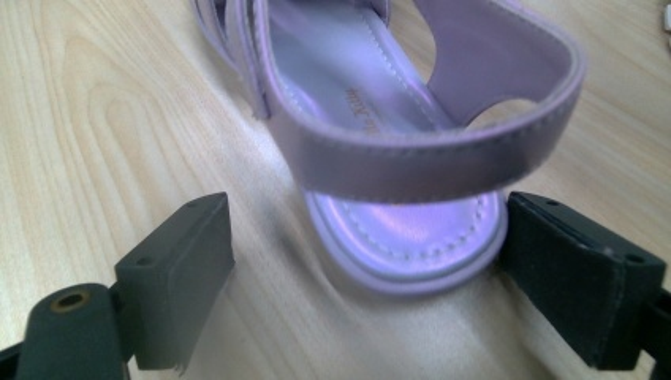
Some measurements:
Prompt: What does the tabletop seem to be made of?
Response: Light wood or wood laminate

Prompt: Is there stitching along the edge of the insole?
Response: Yes, a line of stitching runs along the insole's edge.

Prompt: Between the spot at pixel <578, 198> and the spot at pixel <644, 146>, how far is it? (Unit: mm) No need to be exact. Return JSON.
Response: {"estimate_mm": 35}

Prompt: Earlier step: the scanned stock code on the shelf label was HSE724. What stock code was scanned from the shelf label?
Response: The scanned stock code was HSE724.

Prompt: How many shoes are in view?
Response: Just one

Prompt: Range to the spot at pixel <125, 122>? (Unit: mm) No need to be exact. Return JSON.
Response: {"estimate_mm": 131}

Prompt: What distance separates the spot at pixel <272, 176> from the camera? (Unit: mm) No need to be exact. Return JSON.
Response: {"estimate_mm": 116}

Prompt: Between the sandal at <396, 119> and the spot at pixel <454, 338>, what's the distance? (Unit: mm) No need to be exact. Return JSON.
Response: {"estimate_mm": 67}

